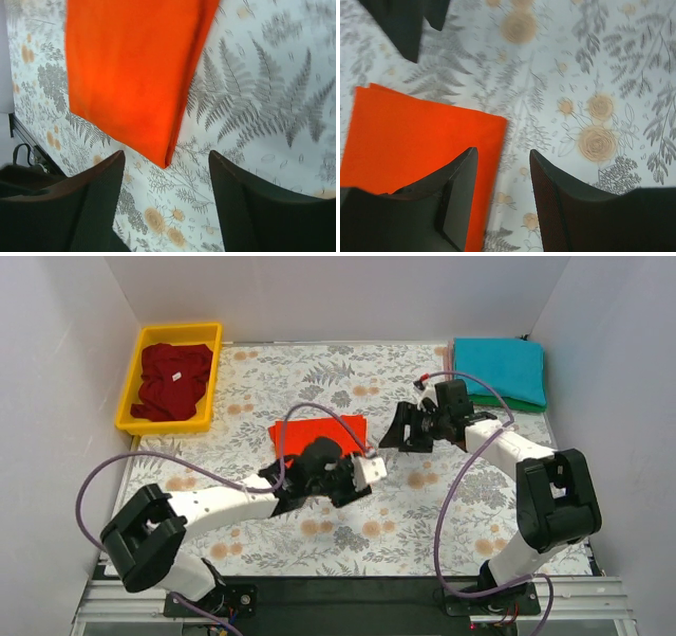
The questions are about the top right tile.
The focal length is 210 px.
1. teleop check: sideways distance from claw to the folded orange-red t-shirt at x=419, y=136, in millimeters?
left 101 mm
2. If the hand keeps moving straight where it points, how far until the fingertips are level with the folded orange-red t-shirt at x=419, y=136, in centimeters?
6.8 cm
